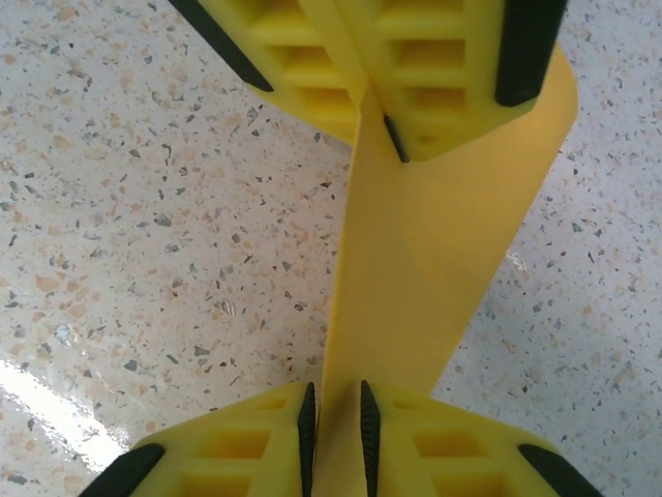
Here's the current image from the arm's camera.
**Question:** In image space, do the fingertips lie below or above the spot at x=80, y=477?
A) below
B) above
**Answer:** B

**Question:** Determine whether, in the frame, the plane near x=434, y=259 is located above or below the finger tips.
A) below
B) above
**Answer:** B

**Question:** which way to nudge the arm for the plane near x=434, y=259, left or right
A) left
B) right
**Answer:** B

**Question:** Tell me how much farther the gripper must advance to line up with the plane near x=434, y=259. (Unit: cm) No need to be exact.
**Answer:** 4 cm

